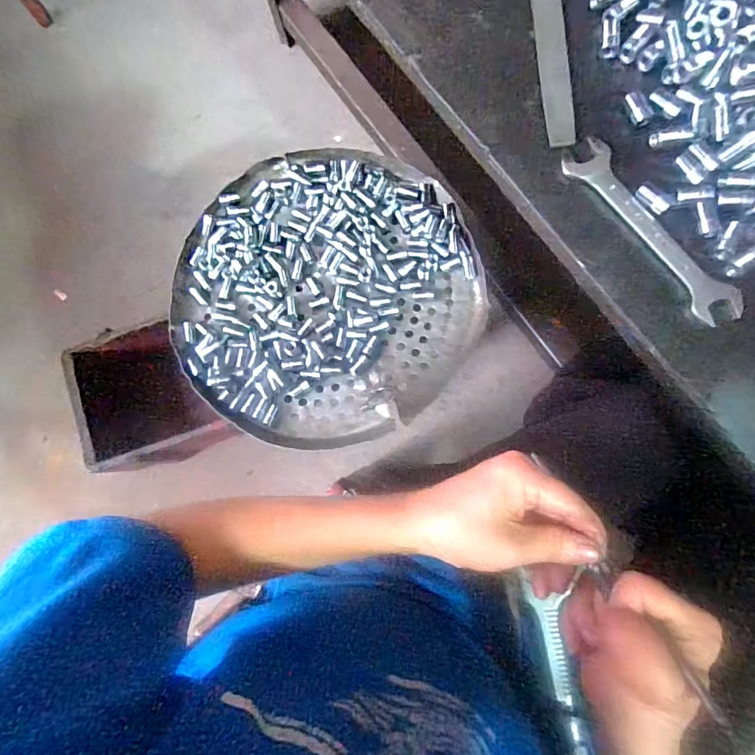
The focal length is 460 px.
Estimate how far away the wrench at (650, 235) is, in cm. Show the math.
Opposite edges: (578, 145), (738, 320)
Physical size parallel to the image plane ≈ 18.5 cm
Apparent size = √((738 − 578)² + (320 − 145)²) = 237 px
Depth = focal length × physical size / apparent size = 460 × 18.5 / 237 = 35.9 cm
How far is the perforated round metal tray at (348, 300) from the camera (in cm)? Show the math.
Opposite edges: (170, 302), (489, 302)
Physical size parallel to the image plane ≈ 40.6 cm
Apparent size = 489 − 170 = 319 px
Depth = focal length × physical size / apparent size = 460 × 40.6 / 319 = 58.5 cm
